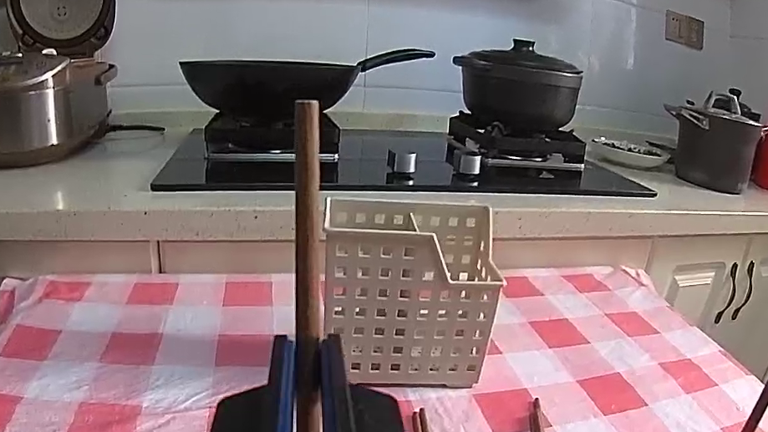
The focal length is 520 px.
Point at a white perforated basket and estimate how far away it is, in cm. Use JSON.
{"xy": [406, 302], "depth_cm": 39.9}
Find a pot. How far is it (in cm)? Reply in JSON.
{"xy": [518, 84], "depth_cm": 79.6}
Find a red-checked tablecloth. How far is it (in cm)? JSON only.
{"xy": [110, 387], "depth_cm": 41.4}
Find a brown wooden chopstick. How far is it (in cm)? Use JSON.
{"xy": [307, 261], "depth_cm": 12.3}
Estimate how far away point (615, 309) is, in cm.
55.7
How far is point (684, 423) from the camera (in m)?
0.352
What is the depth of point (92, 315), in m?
0.527
